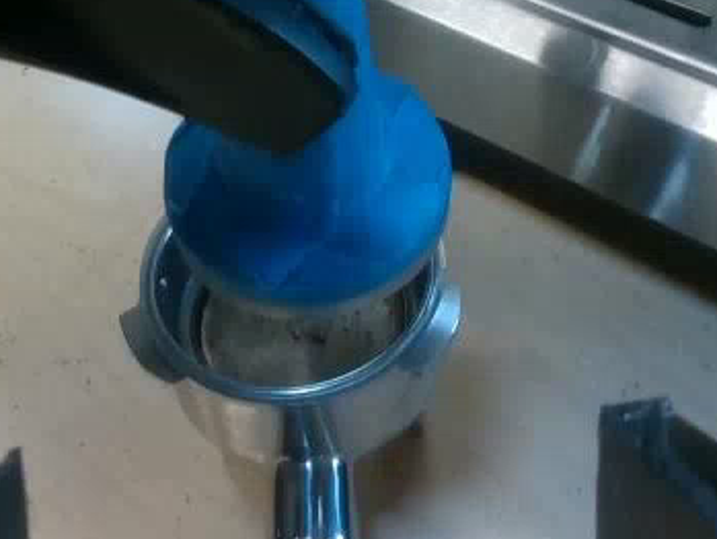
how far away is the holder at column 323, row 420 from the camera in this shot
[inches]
~9.1 in
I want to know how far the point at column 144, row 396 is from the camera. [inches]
~12.0 in
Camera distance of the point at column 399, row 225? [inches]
~8.1 in
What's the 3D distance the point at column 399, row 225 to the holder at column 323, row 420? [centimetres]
~4.6 cm
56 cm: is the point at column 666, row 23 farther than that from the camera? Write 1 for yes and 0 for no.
0
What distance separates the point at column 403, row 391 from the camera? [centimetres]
~23.5 cm
